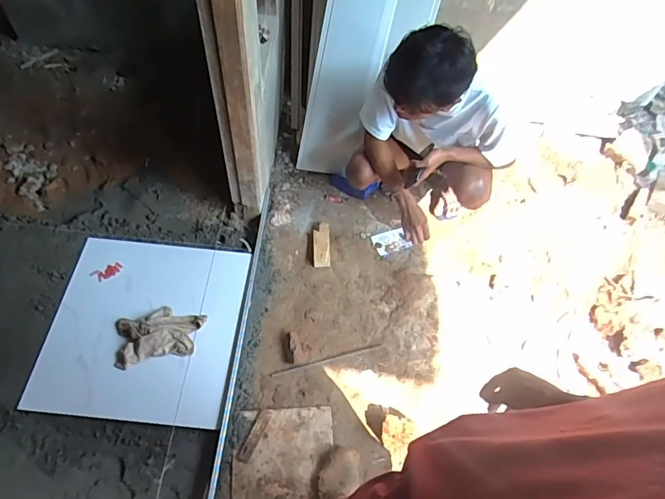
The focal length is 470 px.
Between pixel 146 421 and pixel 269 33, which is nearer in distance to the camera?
pixel 146 421

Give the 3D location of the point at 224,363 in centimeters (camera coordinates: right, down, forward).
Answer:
(-33.3, 35.0, 143.6)

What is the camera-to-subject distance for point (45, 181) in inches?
69.65

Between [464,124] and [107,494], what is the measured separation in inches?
56.72

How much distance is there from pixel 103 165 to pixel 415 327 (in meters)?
1.34

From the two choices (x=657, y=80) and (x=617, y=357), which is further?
(x=657, y=80)

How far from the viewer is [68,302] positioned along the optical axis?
57.21 inches

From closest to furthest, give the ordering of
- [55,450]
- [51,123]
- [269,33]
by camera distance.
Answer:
[55,450], [269,33], [51,123]

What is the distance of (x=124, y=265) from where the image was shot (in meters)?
1.55

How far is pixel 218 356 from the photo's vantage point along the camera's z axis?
4.728ft

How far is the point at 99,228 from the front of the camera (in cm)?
163.4

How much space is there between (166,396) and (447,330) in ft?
2.93

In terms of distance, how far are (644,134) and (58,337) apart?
242.0 cm

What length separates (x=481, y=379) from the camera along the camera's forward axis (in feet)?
4.83

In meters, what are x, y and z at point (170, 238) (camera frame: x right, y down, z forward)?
(-0.571, -0.038, 1.634)

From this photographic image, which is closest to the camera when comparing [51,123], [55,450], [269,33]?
[55,450]

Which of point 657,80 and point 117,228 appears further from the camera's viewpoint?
point 657,80

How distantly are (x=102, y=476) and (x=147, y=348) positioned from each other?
1.163 ft

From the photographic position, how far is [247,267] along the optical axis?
1581 mm

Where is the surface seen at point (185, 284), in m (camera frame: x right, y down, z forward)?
(-0.483, 0.115, 1.531)

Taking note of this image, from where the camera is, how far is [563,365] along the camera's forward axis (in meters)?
1.55

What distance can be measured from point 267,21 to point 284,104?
44.8cm

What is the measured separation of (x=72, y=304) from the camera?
145.3cm
